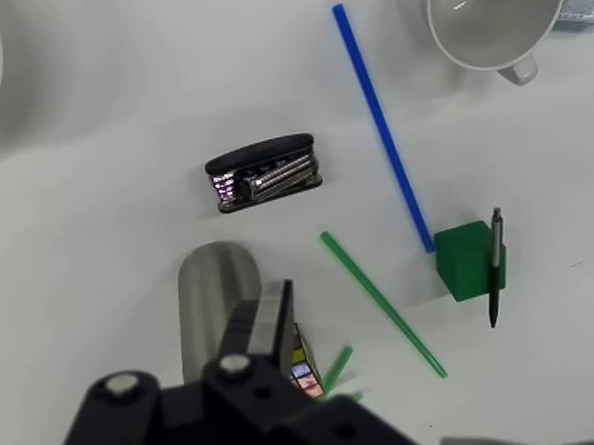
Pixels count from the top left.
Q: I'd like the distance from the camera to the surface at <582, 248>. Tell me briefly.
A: The scene depth at the surface at <582, 248> is 630 mm.
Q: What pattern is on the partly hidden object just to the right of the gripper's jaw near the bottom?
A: A grid of colored squares
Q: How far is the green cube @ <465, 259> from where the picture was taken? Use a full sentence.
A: From the viewpoint of this photo, the green cube @ <465, 259> is 555 mm away.
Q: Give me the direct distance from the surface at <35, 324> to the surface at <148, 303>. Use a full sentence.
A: Measured in 3D, the distance from the surface at <35, 324> to the surface at <148, 303> is 97 mm.
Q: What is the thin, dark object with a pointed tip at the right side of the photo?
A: A pen
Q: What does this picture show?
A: A robot gripper is above a white surface holding a mug, a folding multi-tool, a metallic cylinder, a green block with a pen on it, a puzzle cube, and blue and green sticks.
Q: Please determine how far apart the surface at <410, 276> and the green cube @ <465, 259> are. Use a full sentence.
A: The distance of the surface at <410, 276> from the green cube @ <465, 259> is about 67 mm.
